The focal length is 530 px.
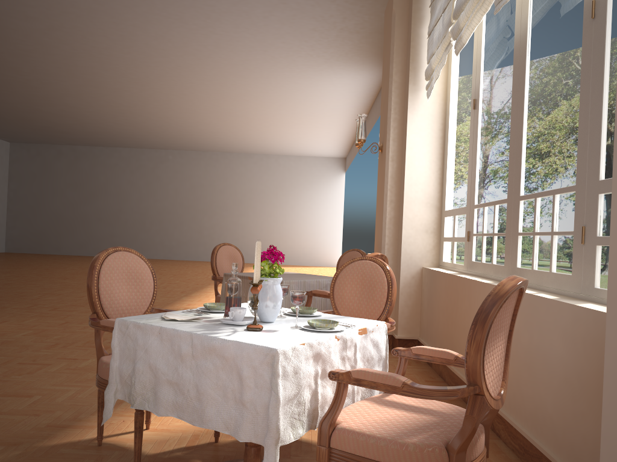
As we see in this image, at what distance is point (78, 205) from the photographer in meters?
19.4

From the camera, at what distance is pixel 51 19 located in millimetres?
7697

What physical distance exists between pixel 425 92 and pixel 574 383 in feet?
11.1

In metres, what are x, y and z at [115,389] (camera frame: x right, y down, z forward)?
(-0.73, 0.57, 2.02)

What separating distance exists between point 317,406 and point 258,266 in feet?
1.72

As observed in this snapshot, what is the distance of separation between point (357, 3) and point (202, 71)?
13.2 feet

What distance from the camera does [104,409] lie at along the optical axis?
79.6 inches

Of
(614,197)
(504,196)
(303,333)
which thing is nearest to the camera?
(614,197)

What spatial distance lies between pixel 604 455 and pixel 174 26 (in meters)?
7.86

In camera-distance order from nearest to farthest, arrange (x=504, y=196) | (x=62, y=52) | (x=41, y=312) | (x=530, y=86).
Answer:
(x=530, y=86)
(x=504, y=196)
(x=41, y=312)
(x=62, y=52)

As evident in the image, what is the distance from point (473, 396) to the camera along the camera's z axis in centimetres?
154

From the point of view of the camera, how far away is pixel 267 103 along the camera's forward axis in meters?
12.0

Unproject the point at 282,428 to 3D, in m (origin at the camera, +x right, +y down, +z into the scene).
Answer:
(-0.08, 0.59, 1.64)

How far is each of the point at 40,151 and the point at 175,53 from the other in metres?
12.9

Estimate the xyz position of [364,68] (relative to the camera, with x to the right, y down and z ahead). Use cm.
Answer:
(97, -293, 928)

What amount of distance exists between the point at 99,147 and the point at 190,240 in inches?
187

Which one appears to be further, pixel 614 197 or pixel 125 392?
pixel 125 392

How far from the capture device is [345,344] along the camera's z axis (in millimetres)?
1953

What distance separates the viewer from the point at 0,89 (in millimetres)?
11864

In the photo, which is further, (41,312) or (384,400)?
(41,312)

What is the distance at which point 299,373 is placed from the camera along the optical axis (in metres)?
1.70

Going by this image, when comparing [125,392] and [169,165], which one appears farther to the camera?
[169,165]

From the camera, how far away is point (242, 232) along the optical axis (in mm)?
19445
